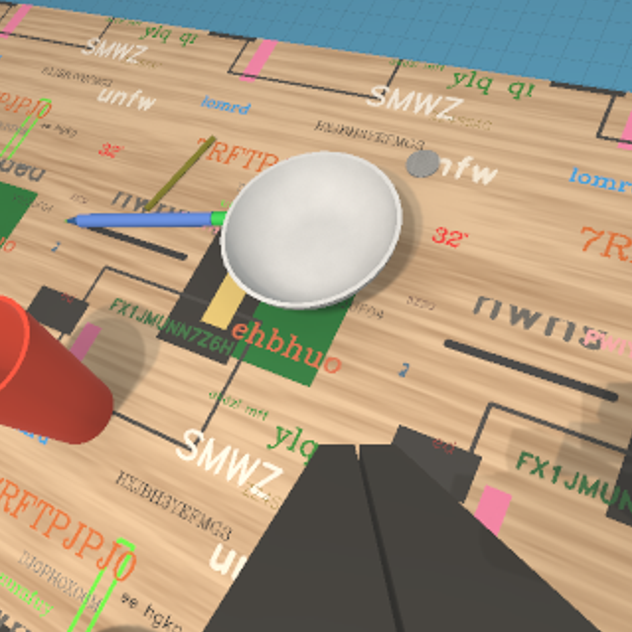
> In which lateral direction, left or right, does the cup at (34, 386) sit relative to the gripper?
Pretty sure it's left.
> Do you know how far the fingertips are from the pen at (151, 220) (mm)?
I'd put it at 383 millimetres.
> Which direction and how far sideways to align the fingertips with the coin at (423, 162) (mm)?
That's 78 millimetres right.
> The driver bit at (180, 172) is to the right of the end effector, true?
Nope.
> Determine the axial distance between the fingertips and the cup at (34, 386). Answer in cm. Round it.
20 centimetres ahead.
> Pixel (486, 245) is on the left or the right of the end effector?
I'd say right.
